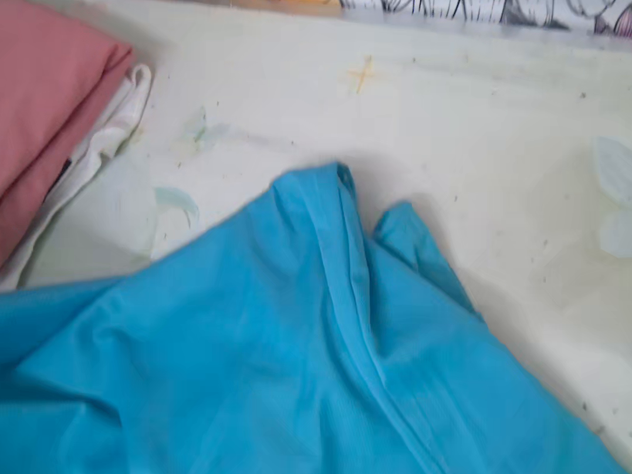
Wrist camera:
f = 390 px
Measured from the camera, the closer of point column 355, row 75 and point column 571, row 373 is point column 571, row 373.
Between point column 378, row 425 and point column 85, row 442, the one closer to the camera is point column 378, row 425.
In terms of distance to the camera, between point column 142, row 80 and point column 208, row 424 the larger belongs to point column 142, row 80.
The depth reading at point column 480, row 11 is 0.349 m.
